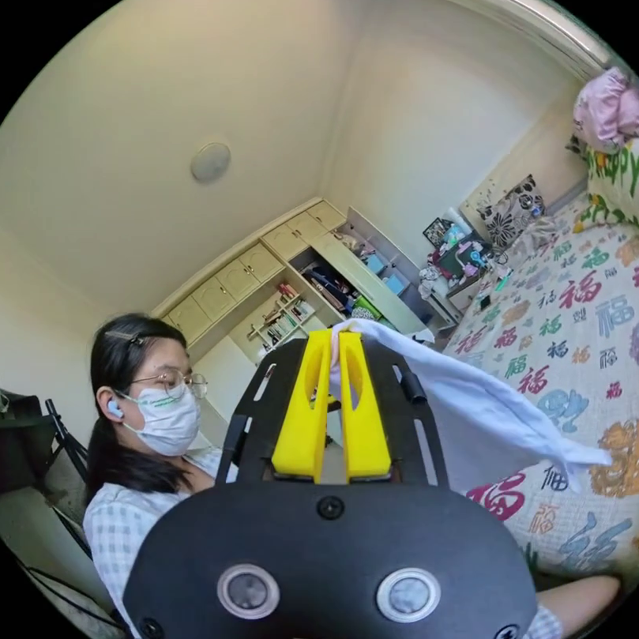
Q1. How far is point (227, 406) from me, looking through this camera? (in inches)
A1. 119.4in

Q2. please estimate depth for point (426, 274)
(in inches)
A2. 96.3in

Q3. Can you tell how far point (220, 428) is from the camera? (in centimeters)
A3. 275.3cm

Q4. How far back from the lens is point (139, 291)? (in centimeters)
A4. 214.6cm

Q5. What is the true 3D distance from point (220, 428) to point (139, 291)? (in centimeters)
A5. 208.9cm

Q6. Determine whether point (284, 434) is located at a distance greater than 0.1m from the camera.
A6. no

